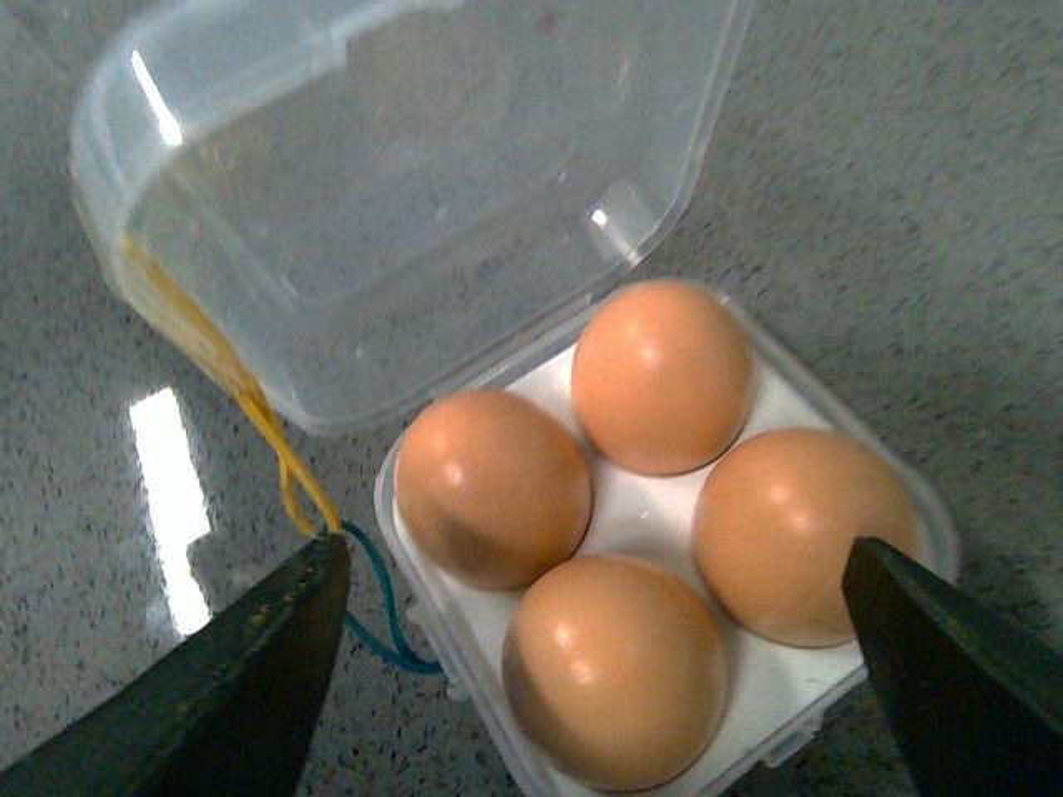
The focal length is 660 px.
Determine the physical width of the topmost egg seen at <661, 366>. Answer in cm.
That'd be about 3.9 centimeters.
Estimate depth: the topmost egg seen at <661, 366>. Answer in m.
Its depth is about 0.135 meters.
